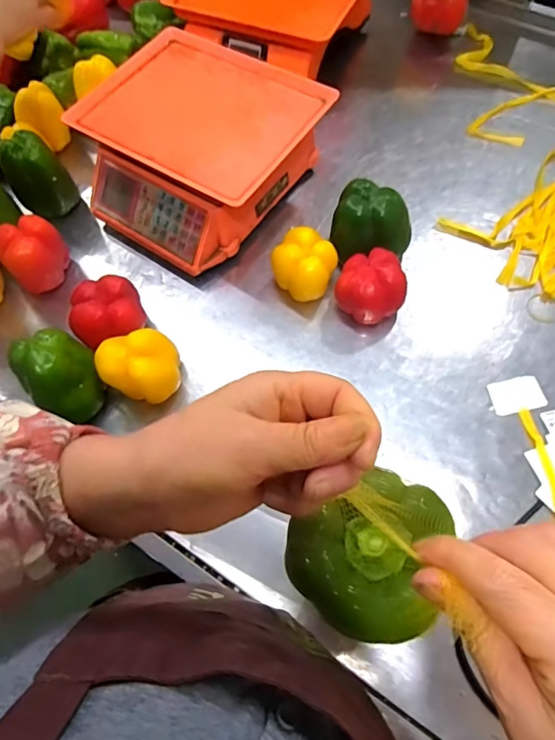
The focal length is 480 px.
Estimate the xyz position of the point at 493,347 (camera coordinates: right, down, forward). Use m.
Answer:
(0.272, -0.028, 0.602)

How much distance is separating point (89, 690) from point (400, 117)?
0.843 m

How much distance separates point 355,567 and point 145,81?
68.6 cm

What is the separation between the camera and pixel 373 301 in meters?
0.576

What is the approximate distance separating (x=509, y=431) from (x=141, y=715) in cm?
49.0

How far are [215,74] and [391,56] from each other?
50.8 centimetres

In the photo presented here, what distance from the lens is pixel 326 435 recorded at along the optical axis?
0.207 metres

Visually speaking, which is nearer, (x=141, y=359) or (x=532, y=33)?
(x=141, y=359)

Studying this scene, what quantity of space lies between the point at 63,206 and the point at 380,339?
1.628ft

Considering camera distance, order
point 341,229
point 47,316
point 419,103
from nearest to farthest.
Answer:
point 341,229 → point 47,316 → point 419,103

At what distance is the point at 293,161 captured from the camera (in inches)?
26.69

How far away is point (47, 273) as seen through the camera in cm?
64.7

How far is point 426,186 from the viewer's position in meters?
0.719

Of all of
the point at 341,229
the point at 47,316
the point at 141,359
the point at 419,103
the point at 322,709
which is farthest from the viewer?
the point at 419,103

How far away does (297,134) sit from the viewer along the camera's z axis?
0.600 metres

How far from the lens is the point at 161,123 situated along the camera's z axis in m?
0.638

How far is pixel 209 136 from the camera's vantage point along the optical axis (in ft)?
2.073

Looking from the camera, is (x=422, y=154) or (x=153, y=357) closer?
(x=153, y=357)

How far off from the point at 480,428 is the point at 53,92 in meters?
0.795

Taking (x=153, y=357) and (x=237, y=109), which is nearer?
(x=153, y=357)

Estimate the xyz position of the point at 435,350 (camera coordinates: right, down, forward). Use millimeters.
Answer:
(200, -25, 606)

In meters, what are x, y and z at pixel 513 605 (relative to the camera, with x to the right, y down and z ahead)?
(0.083, 0.083, 0.168)

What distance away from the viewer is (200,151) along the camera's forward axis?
615mm
